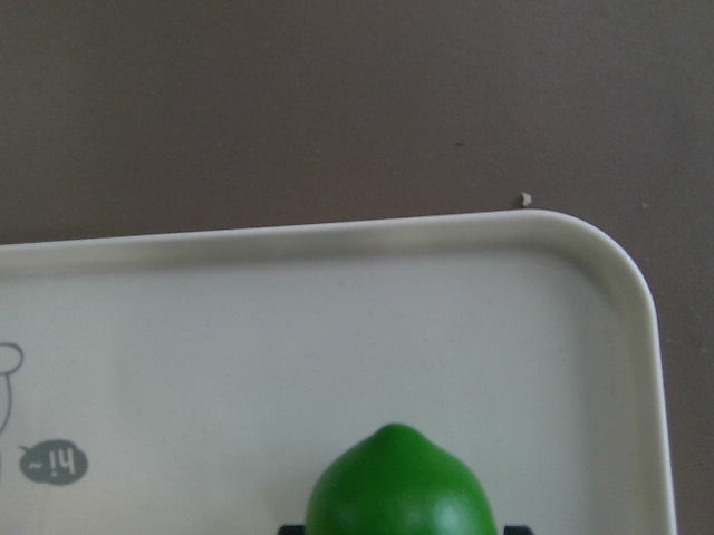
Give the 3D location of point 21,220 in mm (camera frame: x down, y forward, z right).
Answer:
(-18, 204, -134)

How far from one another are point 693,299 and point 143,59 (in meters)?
0.21

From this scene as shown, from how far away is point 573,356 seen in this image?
16.0 centimetres

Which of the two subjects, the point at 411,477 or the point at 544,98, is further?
the point at 544,98

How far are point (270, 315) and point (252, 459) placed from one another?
49mm

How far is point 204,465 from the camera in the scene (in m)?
0.18

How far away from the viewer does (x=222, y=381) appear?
0.594ft

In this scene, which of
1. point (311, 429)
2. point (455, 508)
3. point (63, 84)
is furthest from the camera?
point (63, 84)

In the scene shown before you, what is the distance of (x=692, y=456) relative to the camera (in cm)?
15.3

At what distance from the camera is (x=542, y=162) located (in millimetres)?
170

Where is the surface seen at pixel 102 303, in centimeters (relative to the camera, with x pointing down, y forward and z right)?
(1.4, 19.3, -9.6)

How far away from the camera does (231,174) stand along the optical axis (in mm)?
190

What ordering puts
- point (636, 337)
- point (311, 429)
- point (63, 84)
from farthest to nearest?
point (63, 84) > point (311, 429) > point (636, 337)

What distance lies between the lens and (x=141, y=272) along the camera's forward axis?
0.19 metres

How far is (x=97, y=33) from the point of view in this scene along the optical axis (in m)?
0.21

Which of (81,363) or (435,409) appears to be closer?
(435,409)

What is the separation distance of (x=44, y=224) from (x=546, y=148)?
0.621ft

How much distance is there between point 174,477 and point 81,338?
0.06 m

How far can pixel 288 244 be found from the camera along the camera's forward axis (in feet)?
0.59

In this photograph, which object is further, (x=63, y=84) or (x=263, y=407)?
(x=63, y=84)

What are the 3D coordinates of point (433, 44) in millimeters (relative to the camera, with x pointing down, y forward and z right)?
(-78, 181, 26)

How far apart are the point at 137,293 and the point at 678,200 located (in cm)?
18.7

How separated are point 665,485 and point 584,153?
0.10 metres
